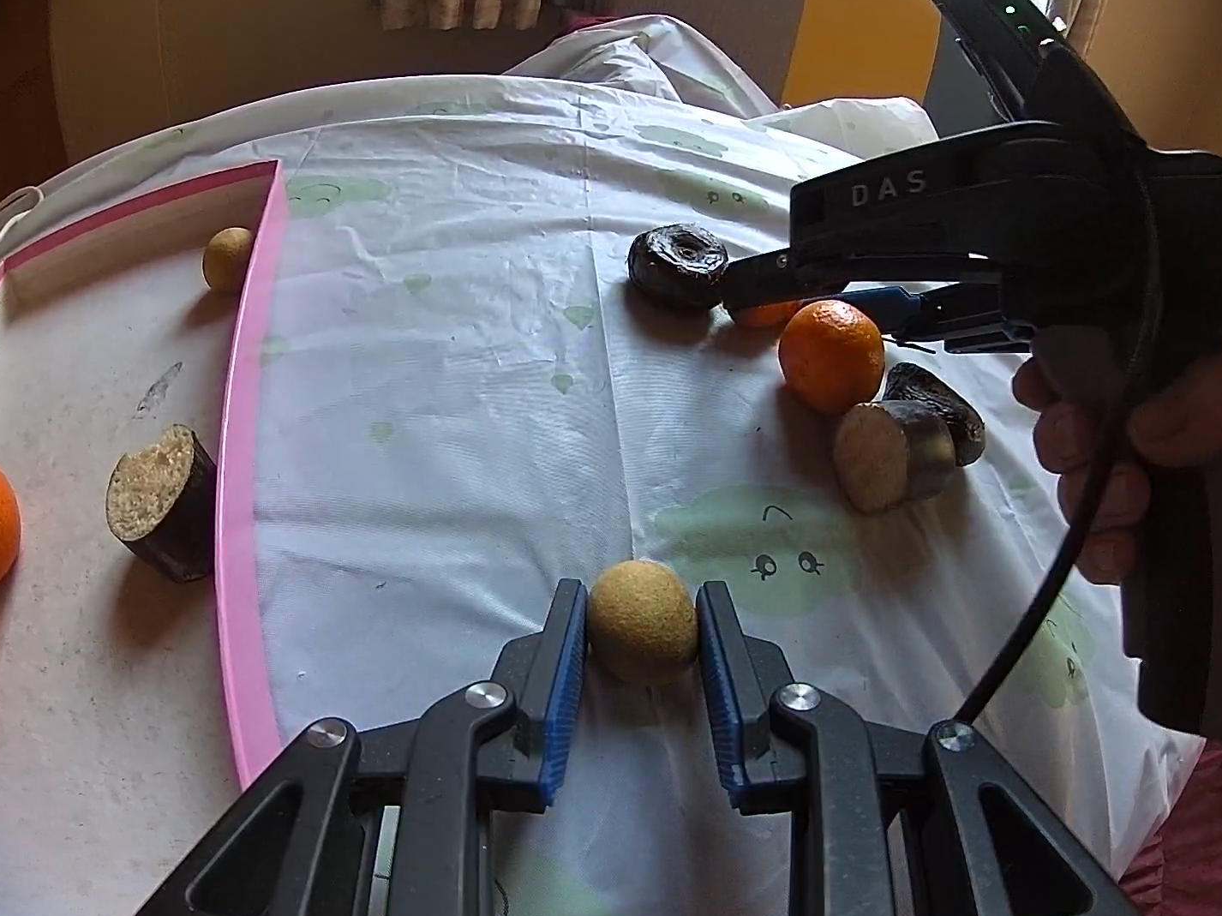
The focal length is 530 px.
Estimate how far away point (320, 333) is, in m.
0.158
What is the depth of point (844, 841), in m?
0.046
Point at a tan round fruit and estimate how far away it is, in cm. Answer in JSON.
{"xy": [640, 617], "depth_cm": 10.7}
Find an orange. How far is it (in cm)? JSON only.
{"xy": [830, 350], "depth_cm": 16.9}
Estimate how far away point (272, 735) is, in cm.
7.9
